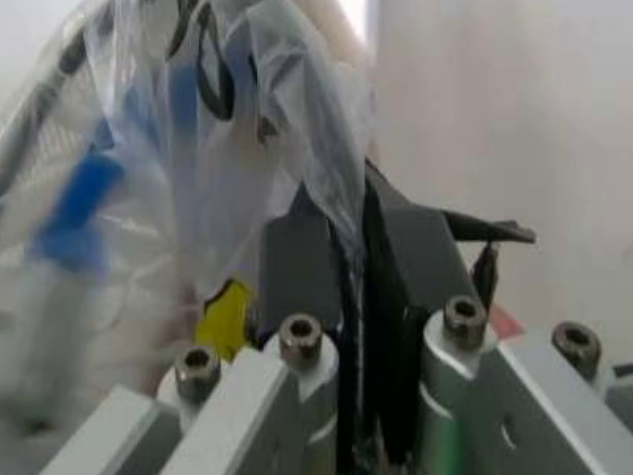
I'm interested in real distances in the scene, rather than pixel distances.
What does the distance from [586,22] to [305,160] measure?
16.13 inches

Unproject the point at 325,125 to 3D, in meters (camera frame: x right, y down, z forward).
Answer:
(0.002, -0.020, 0.120)

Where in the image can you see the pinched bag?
[179,131]

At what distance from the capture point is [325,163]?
0.388 ft

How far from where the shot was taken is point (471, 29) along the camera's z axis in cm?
44.0

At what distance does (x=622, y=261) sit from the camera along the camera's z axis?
1.685ft

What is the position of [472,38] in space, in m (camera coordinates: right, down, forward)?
(0.134, -0.129, 0.443)

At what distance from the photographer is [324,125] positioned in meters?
0.120

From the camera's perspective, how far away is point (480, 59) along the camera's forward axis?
1.471ft

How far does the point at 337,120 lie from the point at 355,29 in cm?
24.2

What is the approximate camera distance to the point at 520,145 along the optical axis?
0.476 metres

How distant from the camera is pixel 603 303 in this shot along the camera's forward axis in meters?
0.532

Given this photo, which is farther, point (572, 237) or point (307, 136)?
point (572, 237)

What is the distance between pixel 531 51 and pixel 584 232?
14.9 centimetres

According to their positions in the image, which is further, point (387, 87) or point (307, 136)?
point (387, 87)

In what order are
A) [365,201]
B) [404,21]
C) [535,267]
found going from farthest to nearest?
[535,267]
[404,21]
[365,201]

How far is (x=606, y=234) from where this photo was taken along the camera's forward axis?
0.504 m

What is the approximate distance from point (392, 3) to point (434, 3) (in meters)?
0.036
